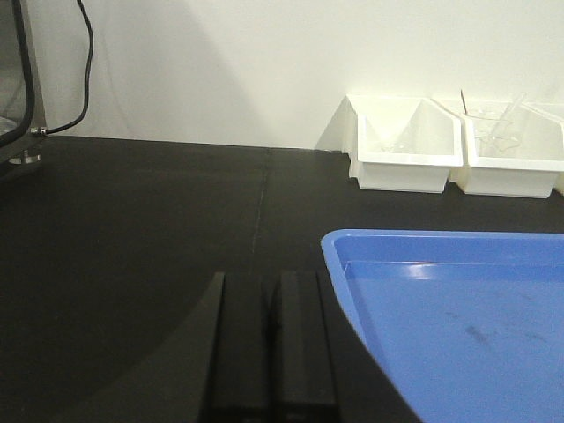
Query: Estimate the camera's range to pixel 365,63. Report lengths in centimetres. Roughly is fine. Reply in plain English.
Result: Pixel 365,63 is at a depth of 80 centimetres.
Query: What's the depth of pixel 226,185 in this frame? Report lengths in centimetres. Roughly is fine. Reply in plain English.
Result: Seen from the camera, pixel 226,185 lies at a depth of 68 centimetres.
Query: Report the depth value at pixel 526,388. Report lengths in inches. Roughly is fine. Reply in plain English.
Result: Measured from the camera, pixel 526,388 is 13 inches away.
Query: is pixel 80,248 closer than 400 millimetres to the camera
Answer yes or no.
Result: no
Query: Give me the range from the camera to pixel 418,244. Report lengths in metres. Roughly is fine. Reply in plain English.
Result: Pixel 418,244 lies at roughly 0.48 metres from the camera.
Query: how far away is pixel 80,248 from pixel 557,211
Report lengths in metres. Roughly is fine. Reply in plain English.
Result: Straight-line distance, pixel 557,211 to pixel 80,248: 0.63 metres.
